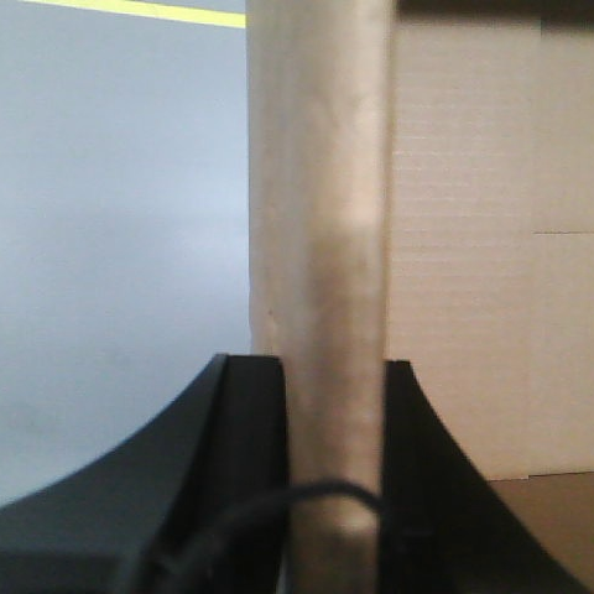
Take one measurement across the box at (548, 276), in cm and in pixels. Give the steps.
True size ≈ 23.3 cm
Edges: (548, 30), (548, 473)
Size in the image = 473 − 30 = 443 px
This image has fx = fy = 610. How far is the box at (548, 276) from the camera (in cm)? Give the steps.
Depth = focal length × true size ÷ size in the image = 610 × 23.3 ÷ 443 = 32.1 cm
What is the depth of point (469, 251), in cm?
31.2
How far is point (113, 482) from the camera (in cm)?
7.2
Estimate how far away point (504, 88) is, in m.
0.312
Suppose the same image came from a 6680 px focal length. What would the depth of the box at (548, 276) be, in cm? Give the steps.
Depth = focal length × true size ÷ size in the image = 6680 × 23.3 ÷ 443 = 351.3 cm
